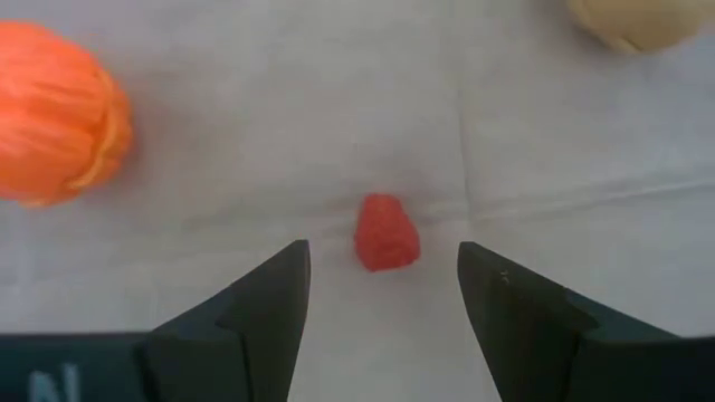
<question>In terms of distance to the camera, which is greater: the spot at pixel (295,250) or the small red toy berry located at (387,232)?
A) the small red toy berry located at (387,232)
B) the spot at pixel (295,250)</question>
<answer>A</answer>
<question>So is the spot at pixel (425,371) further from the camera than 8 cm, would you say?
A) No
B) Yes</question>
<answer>B</answer>
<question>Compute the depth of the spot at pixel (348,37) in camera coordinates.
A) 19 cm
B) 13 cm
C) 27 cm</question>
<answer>B</answer>
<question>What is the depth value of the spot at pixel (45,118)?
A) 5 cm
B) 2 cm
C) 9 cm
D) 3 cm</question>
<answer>C</answer>
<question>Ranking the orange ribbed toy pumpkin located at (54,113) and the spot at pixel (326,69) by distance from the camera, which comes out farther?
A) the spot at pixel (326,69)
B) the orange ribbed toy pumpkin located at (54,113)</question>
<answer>A</answer>
